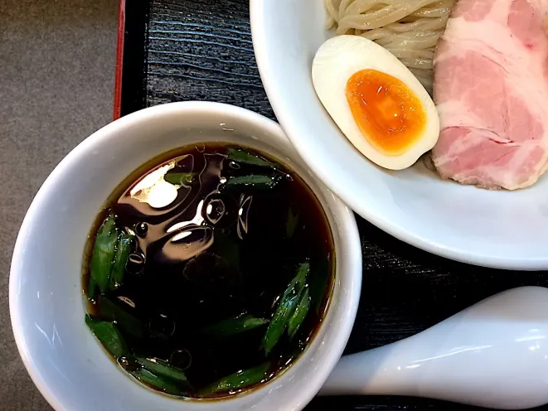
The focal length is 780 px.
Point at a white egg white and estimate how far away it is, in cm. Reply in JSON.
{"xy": [337, 105], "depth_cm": 27.9}
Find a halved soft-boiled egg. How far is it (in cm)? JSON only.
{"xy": [375, 100], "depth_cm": 28.3}
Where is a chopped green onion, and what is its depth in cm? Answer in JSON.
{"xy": [285, 308], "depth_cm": 28.4}
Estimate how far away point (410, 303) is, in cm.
30.3
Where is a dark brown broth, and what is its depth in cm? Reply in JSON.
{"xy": [215, 265], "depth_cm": 29.1}
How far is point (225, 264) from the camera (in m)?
0.291
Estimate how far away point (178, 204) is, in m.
0.294
